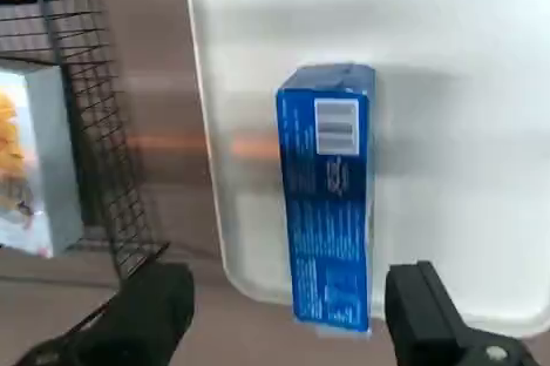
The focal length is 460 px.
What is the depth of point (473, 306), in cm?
35.7
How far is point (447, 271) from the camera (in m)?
0.35
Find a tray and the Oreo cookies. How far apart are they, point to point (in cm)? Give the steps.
Tray: at (493, 78), depth ≈ 29.4 cm
Oreo cookies: at (327, 194), depth ≈ 27.9 cm
Difference across the image ≈ 13.0 cm
Depth difference = 29.4 - 27.9 = 1.5 cm
Distance = sqrt(difference across the image^2 + depth difference^2) = sqrt(13.0^2 + 1.5^2) = 13.1 cm
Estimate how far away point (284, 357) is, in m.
0.42
